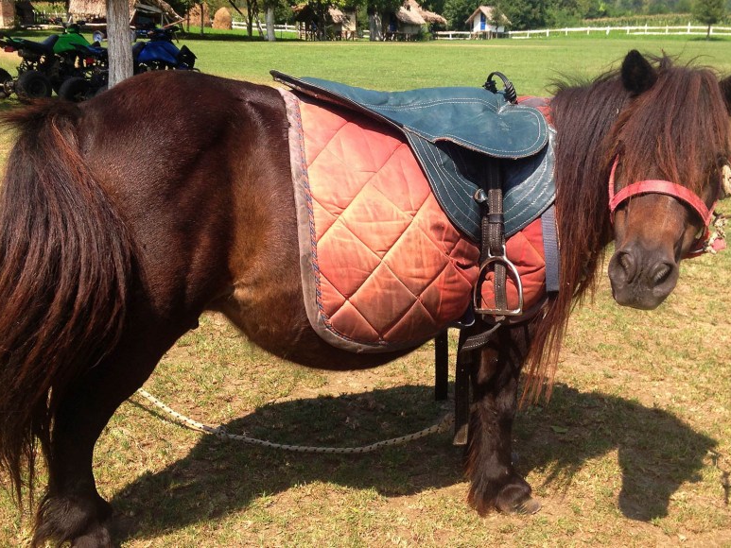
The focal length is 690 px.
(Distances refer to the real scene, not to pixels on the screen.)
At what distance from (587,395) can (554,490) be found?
1.04 meters

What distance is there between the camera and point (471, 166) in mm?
2597

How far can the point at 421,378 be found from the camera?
4401 mm

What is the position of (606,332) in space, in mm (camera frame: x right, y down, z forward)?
(1798, 434, 5101)

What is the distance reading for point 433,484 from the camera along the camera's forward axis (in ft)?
10.9

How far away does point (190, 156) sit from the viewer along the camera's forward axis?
91.3 inches

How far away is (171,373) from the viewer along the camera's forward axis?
421 centimetres

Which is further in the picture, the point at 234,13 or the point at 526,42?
the point at 234,13

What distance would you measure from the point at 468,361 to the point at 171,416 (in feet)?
5.55

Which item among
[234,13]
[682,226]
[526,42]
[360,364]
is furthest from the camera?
[234,13]

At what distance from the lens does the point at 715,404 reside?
4.12m

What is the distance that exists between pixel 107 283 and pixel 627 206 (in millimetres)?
1761

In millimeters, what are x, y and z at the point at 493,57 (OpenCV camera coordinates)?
(5963, -10133, 32034)

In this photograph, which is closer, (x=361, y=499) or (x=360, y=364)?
(x=360, y=364)

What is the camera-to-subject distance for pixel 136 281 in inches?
90.7

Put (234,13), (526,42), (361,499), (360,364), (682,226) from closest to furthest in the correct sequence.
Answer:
(682,226) < (360,364) < (361,499) < (526,42) < (234,13)

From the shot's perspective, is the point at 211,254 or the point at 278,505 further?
the point at 278,505

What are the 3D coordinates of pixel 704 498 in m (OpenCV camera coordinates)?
(1.63, 1.08, 3.28)

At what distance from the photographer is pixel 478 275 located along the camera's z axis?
263cm

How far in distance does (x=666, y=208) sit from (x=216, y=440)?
2.47 m

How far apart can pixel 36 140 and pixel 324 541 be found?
1920mm

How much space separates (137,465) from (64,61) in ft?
42.0

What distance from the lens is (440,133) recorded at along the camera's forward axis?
251cm
